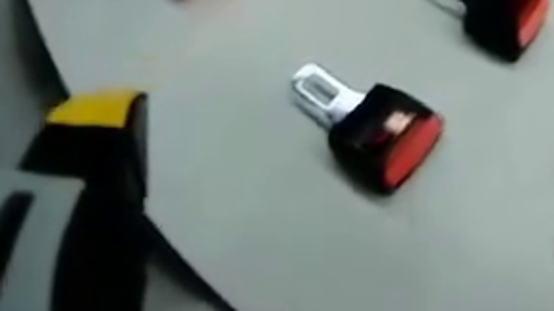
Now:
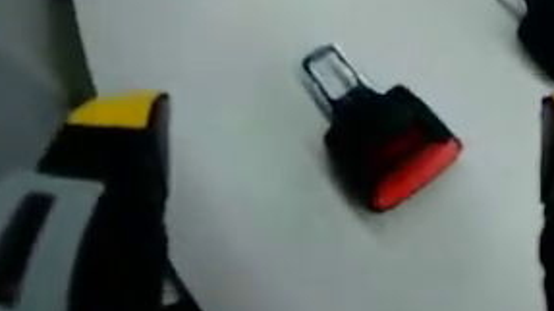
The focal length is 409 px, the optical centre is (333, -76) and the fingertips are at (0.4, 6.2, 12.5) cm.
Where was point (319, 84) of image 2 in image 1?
[308, 98]
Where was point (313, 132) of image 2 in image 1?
[312, 137]
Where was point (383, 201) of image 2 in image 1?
[389, 182]
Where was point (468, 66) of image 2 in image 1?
[428, 62]
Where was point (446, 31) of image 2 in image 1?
[403, 38]
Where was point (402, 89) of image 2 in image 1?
[382, 87]
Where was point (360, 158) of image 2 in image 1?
[360, 151]
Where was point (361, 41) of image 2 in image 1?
[334, 55]
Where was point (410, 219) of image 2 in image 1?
[412, 194]
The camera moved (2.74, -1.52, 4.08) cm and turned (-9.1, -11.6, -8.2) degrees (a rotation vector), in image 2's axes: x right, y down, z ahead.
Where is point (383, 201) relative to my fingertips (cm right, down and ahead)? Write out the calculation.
Same point in image 1: (389, 182)
Lens distortion: too large to triangulate
Estimated depth ~ 14.1 cm
Right of the camera ~ 2.1 cm
Down from the camera ~ 11.5 cm
From the fingertips = (right, down, depth) - fingertips = (2.1, 11.5, 14.1) - (0.4, 6.2, 12.5) = (1.7, 5.3, 1.6) cm
If I closed now, would that point be between the fingertips? no
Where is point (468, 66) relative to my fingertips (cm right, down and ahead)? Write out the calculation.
Same point in image 1: (428, 62)
Lens distortion: significant, but it mostly cancels in the depth
Without the rotation = (428, 62) rotated by (9.1, 11.6, 8.2) degrees = (497, 17)
Parallax in y = 17 - 66 = -49 px
Pixels from centre = 17 - (-76) = 93 px
Depth = (focal length * move down - pixels from centre * move ahead) / parallax = (409 * (-1.52) - 93 * 4.08) / (-49) = (-621.68 - 379.44) / (-49) = -1001.12 / (-49) = 20.4 cm
Right of the camera ~ 7.3 cm
Down from the camera ~ 7.7 cm
From the fingertips = (right, down, depth) - fingertips = (7.3, 7.7, 20.4) - (0.4, 6.2, 12.5) = (6.9, 1.5, 7.9) cm
If I closed now, would that point be between the fingertips? no
